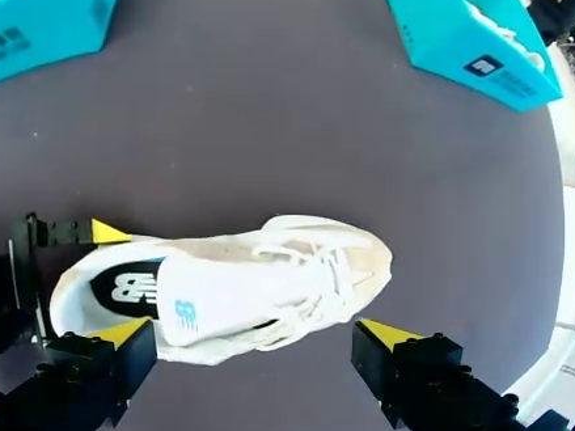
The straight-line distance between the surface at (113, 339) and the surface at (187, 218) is 0.18 metres.
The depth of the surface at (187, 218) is 0.25 metres.
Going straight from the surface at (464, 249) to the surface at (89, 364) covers 0.43 metres.
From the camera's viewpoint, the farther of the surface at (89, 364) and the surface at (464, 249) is the surface at (464, 249).
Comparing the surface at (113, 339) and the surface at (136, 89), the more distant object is the surface at (136, 89).
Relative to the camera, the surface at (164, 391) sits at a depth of 0.24 metres.
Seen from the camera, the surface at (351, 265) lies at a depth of 0.22 metres.
